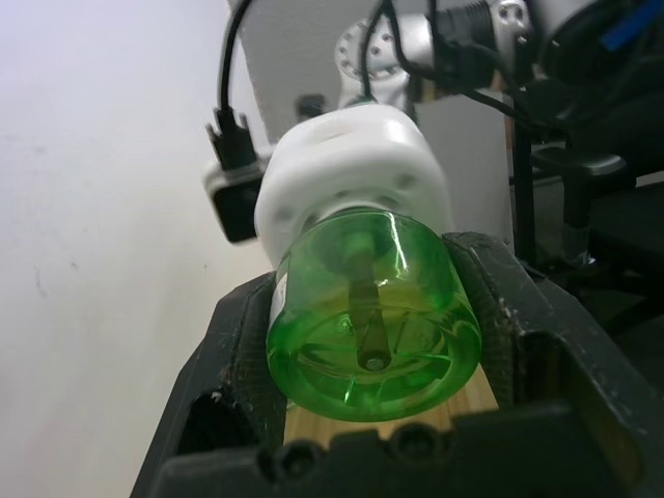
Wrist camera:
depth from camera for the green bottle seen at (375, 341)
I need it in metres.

0.081 m

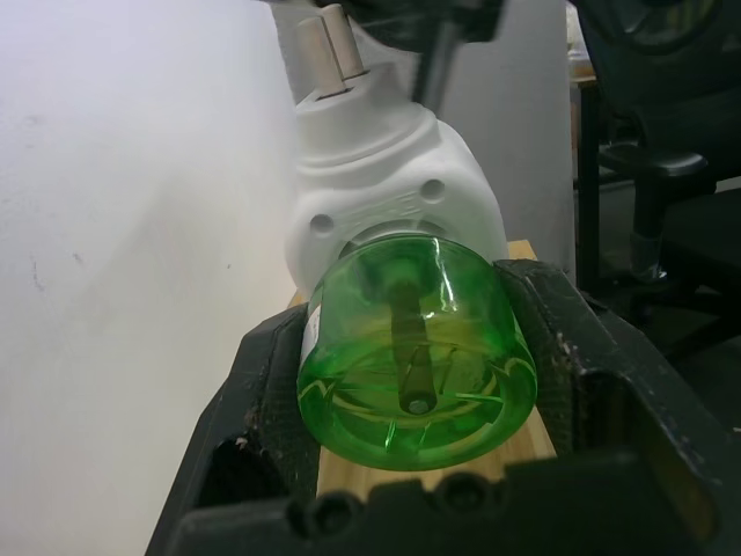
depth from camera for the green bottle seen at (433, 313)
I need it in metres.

0.079 m

